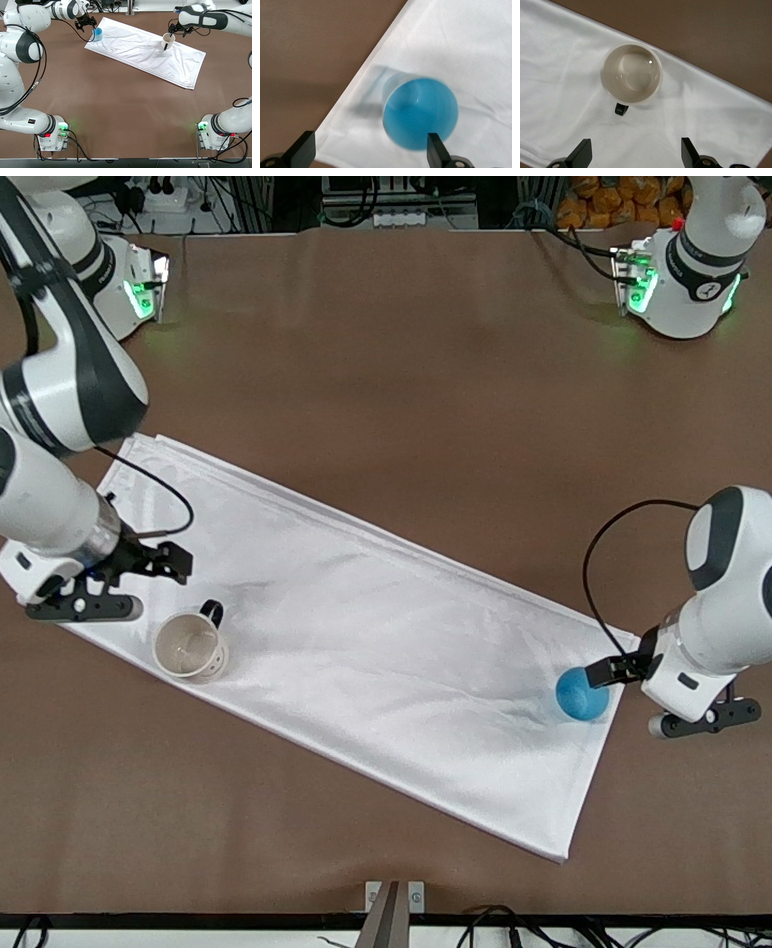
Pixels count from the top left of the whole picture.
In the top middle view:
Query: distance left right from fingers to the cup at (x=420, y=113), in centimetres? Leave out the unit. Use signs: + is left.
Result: -5.9
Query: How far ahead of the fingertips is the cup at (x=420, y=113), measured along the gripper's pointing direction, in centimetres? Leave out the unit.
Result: 9.1
